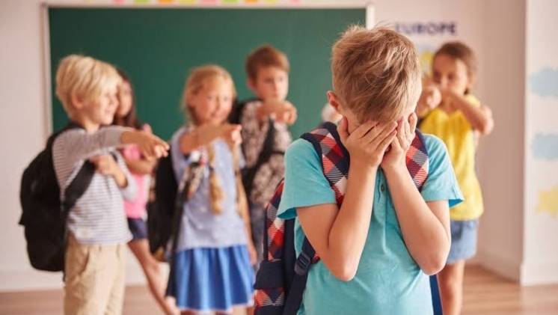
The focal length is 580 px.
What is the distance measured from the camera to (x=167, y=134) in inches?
157

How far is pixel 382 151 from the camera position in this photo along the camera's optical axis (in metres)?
1.06

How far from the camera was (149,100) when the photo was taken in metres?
3.95

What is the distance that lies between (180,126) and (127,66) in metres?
0.53

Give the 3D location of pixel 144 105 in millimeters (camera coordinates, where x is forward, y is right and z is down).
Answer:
(3949, -917, -358)

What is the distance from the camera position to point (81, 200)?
2002mm

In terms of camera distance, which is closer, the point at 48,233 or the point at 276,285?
the point at 276,285

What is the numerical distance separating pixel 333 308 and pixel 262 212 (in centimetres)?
154

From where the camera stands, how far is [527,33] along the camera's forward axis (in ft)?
11.8

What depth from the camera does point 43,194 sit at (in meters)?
2.01

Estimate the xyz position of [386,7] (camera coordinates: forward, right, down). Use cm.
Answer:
(407, 76, -106)

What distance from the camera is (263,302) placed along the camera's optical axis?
1274 millimetres

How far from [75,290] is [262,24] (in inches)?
98.2

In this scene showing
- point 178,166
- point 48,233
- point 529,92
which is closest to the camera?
point 48,233

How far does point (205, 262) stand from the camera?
2385 mm

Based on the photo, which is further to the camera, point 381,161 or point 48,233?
point 48,233

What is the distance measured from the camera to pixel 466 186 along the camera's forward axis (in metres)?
2.48

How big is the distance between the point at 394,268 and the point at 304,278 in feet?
0.63

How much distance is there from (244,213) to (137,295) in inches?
61.9

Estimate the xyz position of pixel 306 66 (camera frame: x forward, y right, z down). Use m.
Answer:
(3.99, 0.19, -0.63)

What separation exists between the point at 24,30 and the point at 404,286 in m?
3.38

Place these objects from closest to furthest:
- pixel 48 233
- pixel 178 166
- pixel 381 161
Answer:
pixel 381 161 < pixel 48 233 < pixel 178 166
